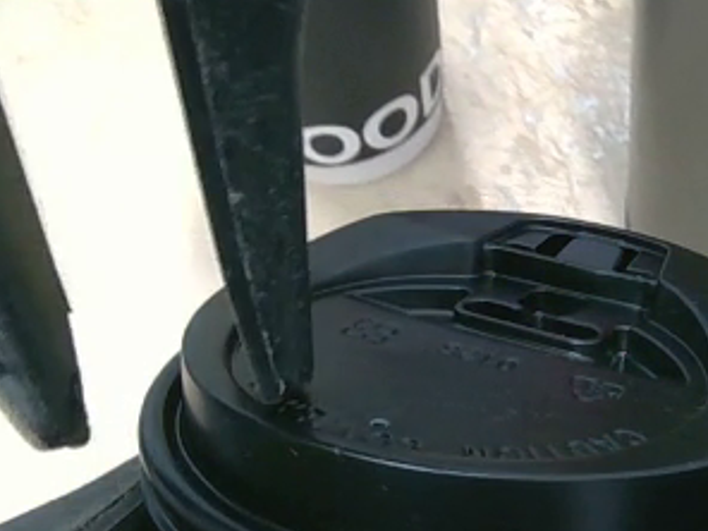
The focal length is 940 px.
**Given pixel (319, 247) and pixel (216, 458), return the one farther from the camera.**
pixel (319, 247)

**Given pixel (92, 82) and the takeout coffee at pixel (489, 525), return the one farther from the camera.**
pixel (92, 82)

**Given pixel (400, 316) and pixel (1, 496), return the one farther from the camera.**
pixel (1, 496)

**Given pixel (546, 123) and pixel (438, 278), return the one farther from the camera.**
pixel (546, 123)

